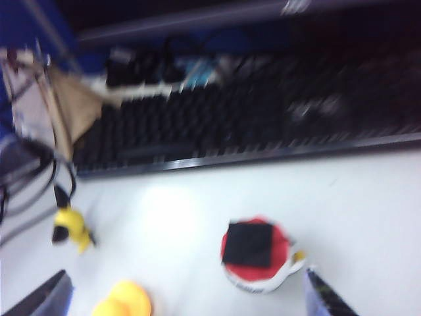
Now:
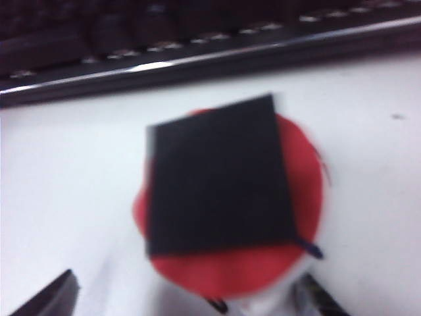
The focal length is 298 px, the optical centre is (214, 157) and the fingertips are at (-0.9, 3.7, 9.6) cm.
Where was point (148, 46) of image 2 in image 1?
[222, 153]
